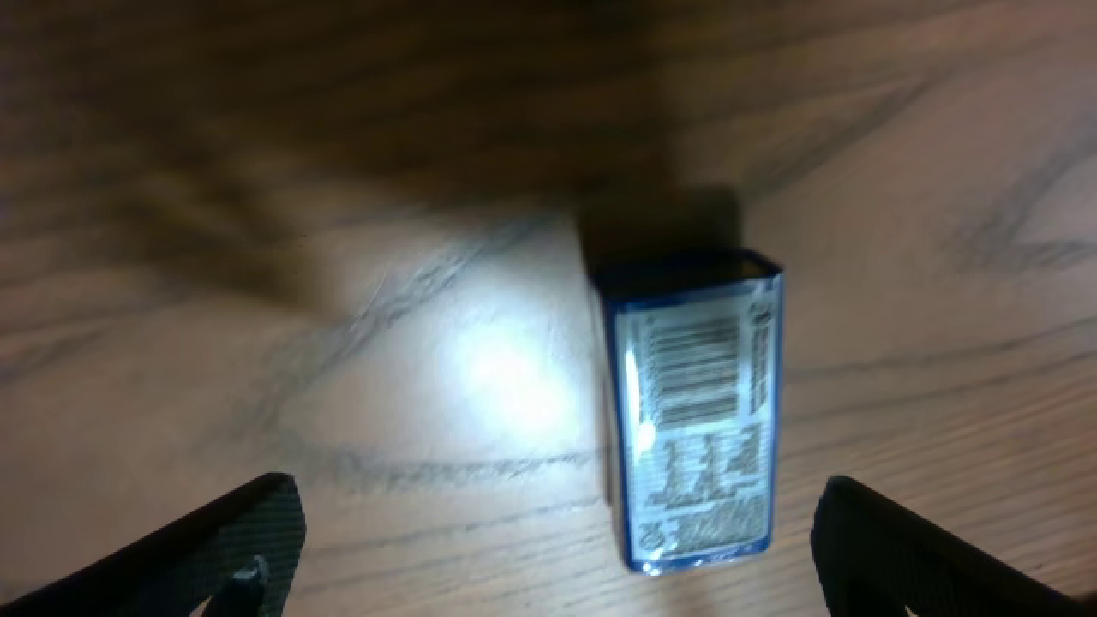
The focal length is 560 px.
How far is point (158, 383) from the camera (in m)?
0.127
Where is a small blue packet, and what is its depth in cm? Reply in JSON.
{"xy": [696, 412], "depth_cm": 12.1}
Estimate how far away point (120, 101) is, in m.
0.105
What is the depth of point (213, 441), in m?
0.134
